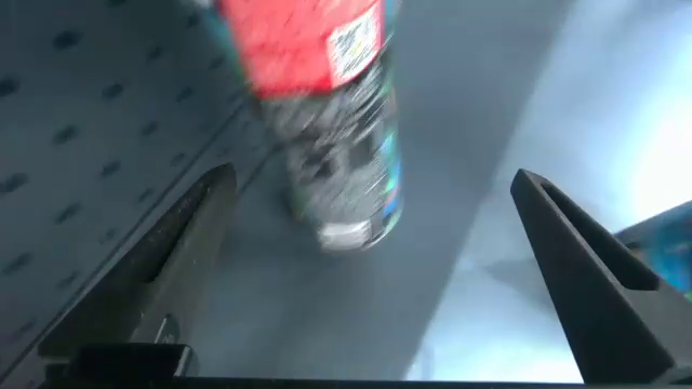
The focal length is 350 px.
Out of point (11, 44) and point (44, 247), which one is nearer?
point (11, 44)

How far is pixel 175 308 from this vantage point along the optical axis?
0.083m

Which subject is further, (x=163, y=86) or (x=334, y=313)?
(x=334, y=313)

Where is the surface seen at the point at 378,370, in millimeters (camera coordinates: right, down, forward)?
(18, 98, 198)

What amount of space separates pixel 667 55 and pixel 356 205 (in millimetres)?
321

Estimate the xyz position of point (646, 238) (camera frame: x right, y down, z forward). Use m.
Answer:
(0.152, 0.021, 0.179)

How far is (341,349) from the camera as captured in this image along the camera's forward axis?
20.4 cm

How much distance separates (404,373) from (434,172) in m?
0.133

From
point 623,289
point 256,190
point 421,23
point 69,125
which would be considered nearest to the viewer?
point 623,289

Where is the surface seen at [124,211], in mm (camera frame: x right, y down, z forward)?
(-109, 7, 171)

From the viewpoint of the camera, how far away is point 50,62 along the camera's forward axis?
11.9 centimetres

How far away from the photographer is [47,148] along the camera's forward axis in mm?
130

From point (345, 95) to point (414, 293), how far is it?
0.445 ft

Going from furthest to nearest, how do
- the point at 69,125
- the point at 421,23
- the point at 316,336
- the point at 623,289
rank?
the point at 421,23, the point at 316,336, the point at 69,125, the point at 623,289

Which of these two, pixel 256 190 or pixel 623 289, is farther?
pixel 256 190

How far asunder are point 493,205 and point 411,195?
55 millimetres

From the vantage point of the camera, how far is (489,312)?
0.688 ft

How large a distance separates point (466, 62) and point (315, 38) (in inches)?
9.36

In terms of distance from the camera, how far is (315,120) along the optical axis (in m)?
0.137

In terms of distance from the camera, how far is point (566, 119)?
272 mm

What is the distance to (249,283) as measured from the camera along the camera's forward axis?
8.80 inches

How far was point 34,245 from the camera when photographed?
0.462 ft

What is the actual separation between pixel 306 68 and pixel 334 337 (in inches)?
6.06
